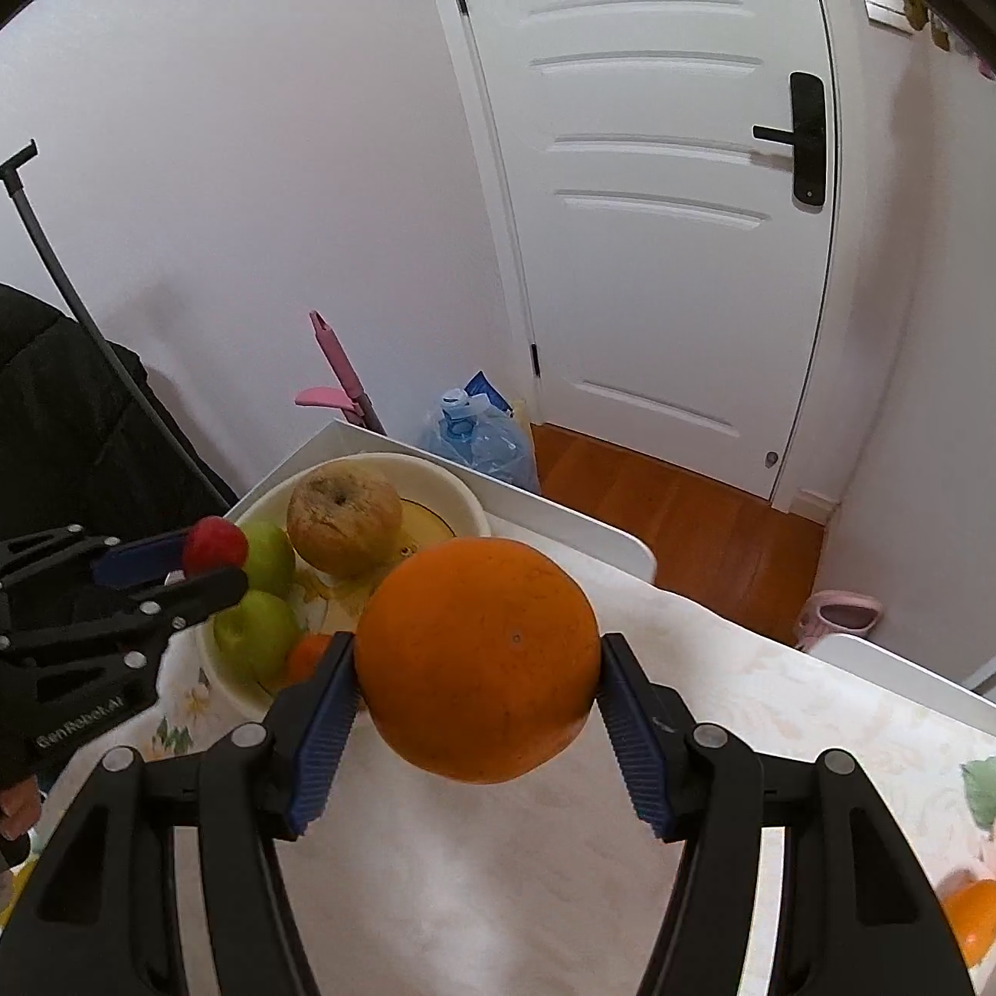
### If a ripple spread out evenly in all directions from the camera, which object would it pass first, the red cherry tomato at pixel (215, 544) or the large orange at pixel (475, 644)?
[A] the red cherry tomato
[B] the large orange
B

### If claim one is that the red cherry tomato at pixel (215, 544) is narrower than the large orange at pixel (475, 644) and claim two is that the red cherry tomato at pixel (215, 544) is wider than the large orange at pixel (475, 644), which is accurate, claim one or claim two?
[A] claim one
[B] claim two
A

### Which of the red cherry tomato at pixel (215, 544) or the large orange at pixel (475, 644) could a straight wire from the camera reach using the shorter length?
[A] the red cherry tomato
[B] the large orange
B

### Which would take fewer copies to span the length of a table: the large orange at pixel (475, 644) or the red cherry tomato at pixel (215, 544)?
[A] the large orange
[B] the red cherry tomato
A

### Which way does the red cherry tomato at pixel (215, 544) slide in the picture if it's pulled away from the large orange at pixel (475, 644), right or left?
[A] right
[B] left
B

